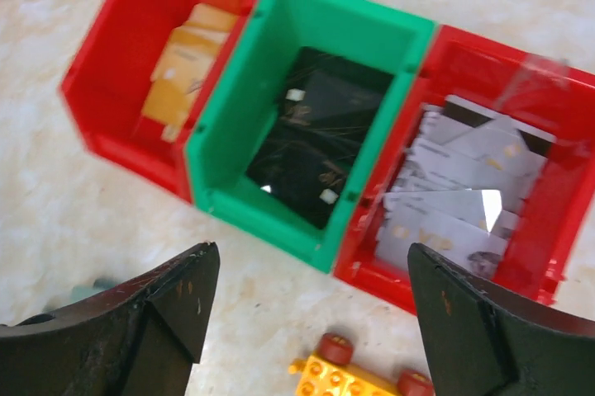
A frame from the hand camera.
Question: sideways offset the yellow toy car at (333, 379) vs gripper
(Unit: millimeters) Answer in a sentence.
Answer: The off-center distance of the yellow toy car at (333, 379) from the gripper centerline is 14 millimeters right.

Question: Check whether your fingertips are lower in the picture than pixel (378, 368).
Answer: No.

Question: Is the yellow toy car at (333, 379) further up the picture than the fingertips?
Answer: No.

